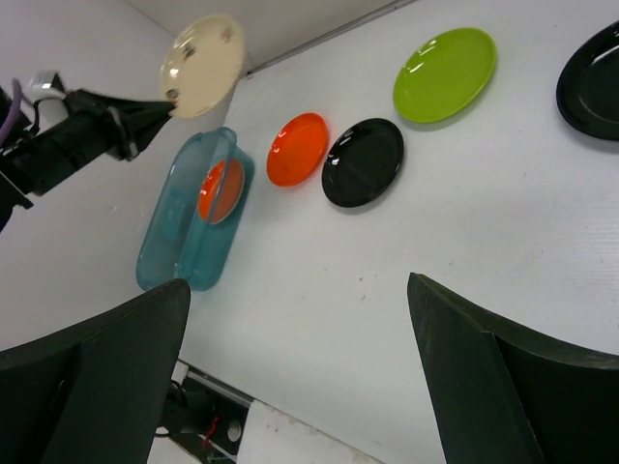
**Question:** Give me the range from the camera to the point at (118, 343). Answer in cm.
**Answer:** It's about 9.4cm away.

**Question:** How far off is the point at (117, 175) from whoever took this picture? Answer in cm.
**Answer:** Somewhere near 83.8cm.

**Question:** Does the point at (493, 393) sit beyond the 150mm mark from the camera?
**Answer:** nope

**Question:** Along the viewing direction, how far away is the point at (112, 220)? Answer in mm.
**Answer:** Its depth is about 827mm.

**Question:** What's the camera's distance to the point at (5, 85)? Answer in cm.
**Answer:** The depth is 70.1cm.

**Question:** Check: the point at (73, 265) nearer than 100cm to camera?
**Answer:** yep

